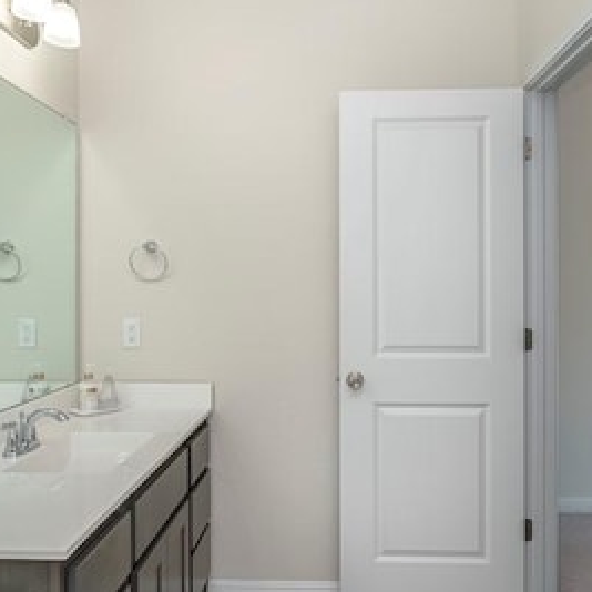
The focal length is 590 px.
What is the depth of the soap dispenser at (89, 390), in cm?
237.1
